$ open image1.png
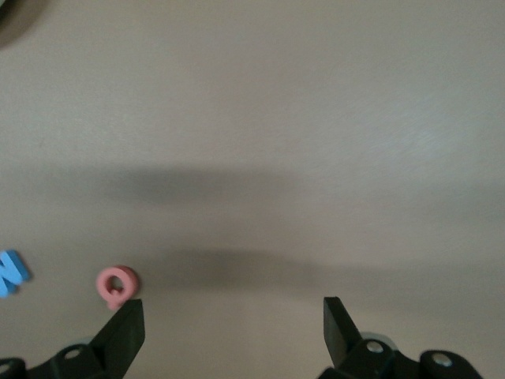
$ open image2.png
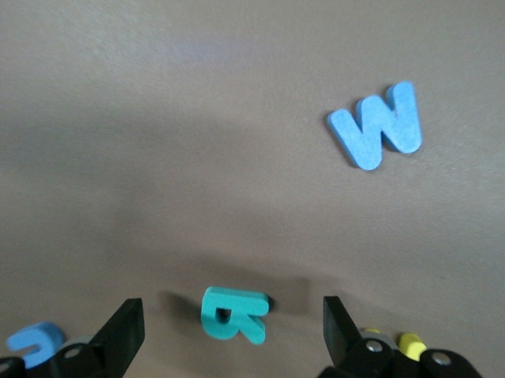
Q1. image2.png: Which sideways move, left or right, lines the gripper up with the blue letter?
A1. right

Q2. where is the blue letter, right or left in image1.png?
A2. left

